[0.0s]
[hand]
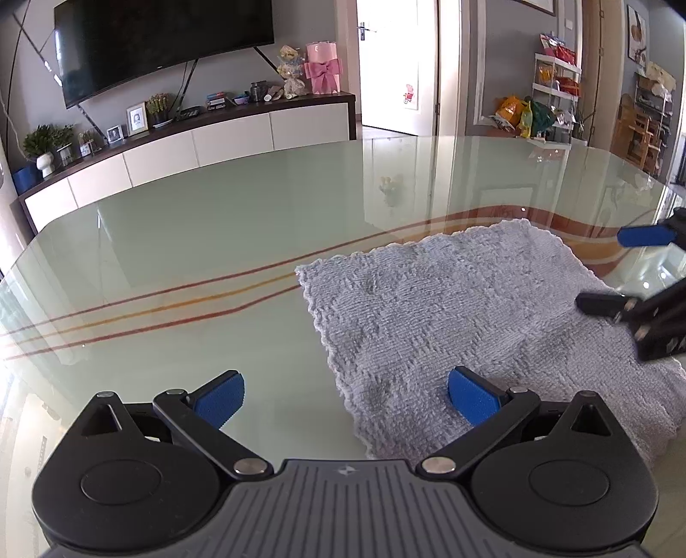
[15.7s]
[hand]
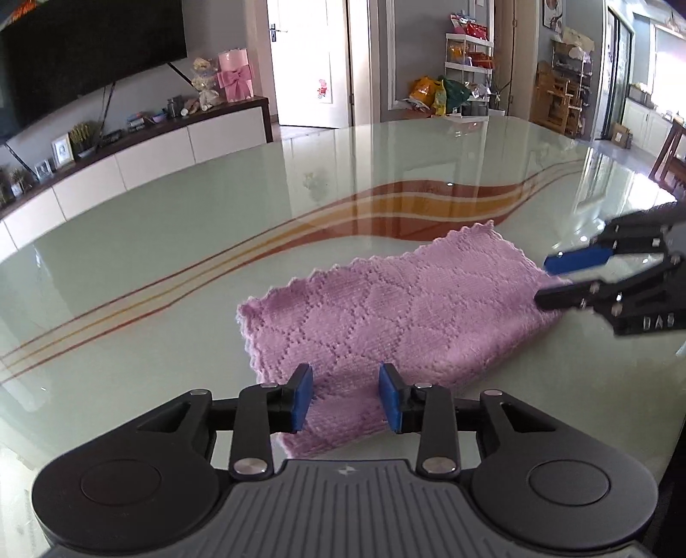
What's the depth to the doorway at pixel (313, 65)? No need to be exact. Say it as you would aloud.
two hundred four centimetres
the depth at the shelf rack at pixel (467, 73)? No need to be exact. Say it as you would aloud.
one hundred ninety-seven centimetres
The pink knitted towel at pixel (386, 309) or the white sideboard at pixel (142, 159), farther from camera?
the white sideboard
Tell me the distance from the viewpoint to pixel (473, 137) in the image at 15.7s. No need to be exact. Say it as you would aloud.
fifty-five centimetres
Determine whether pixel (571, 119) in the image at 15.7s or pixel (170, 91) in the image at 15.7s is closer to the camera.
pixel (170, 91) in the image at 15.7s
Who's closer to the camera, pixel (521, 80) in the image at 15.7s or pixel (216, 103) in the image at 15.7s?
pixel (216, 103) in the image at 15.7s
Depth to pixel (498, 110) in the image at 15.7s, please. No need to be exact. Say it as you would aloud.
two hundred twenty centimetres
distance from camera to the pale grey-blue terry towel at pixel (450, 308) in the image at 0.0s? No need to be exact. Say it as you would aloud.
nineteen centimetres
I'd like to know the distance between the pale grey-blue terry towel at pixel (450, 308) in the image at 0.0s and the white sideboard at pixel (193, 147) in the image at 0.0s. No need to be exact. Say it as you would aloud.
one hundred fifty-three centimetres
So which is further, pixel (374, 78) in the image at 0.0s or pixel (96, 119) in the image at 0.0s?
pixel (374, 78) in the image at 0.0s
